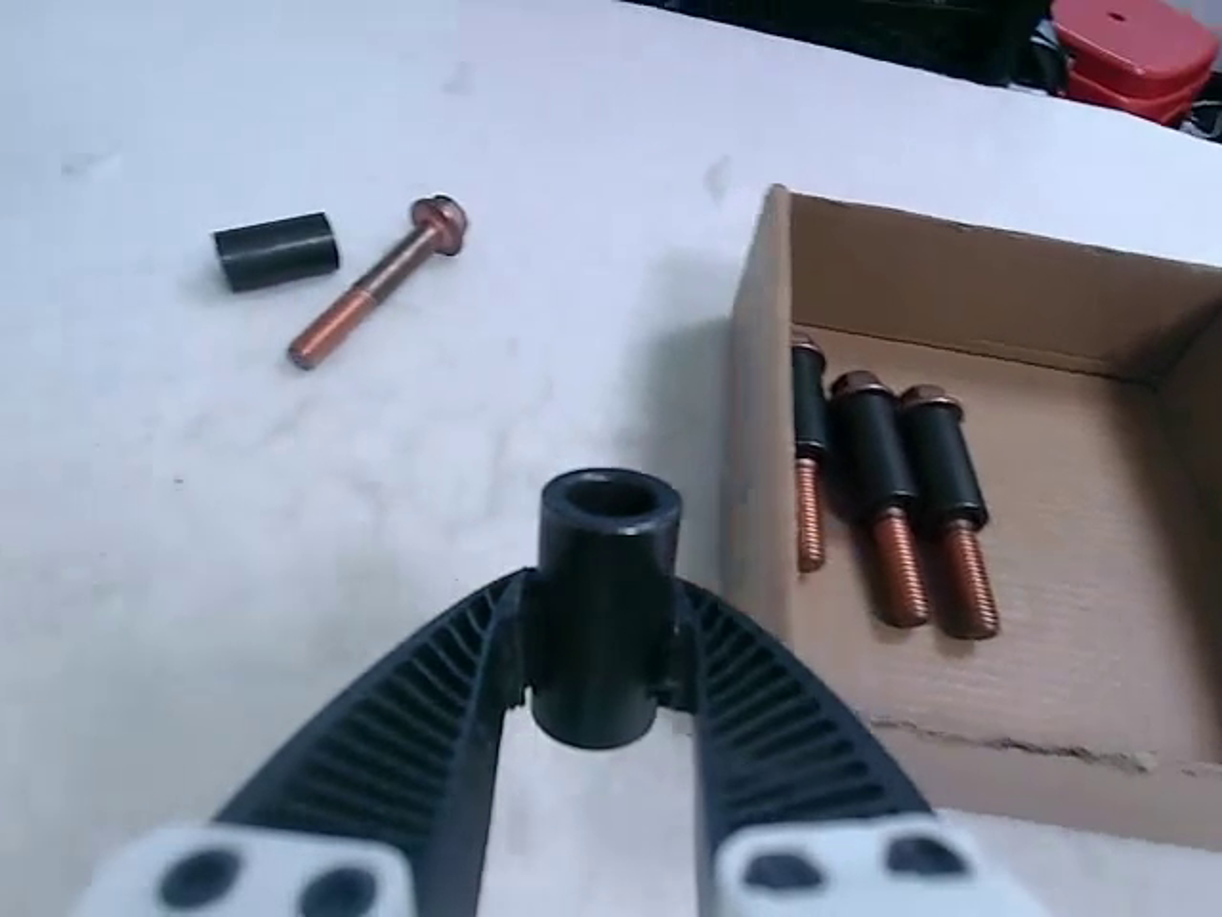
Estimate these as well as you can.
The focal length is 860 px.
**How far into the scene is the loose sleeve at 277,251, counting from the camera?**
The loose sleeve at 277,251 has a depth from the camera of 10.7 in.

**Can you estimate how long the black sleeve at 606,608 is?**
End to end, the black sleeve at 606,608 spans about 1.7 in.

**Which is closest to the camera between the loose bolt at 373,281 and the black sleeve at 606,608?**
Looking at the loose bolt at 373,281 and the black sleeve at 606,608, what sits nearer the lens is the black sleeve.

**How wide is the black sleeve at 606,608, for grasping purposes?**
The span of the black sleeve at 606,608 from edge to edge is 0.8 in.

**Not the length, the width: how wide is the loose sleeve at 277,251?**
The loose sleeve at 277,251 is approximately 0.7 in in width.

